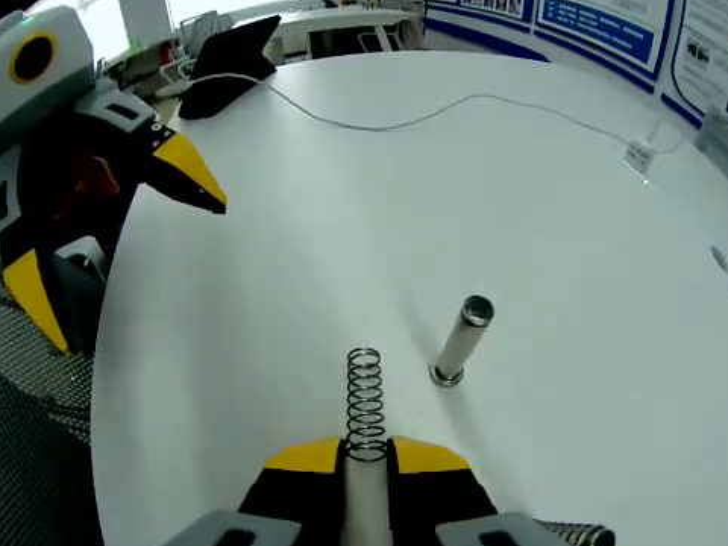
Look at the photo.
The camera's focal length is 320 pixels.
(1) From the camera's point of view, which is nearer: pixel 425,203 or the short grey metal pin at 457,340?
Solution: the short grey metal pin at 457,340
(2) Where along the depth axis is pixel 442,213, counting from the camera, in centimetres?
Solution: approximately 22.3 cm
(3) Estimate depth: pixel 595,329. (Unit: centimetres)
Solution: approximately 15.8 cm
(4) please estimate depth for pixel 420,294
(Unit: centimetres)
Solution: approximately 17.9 cm
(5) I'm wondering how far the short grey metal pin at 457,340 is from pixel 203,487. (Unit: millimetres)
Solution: approximately 134 mm
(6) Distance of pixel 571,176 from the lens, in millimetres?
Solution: approximately 262 mm
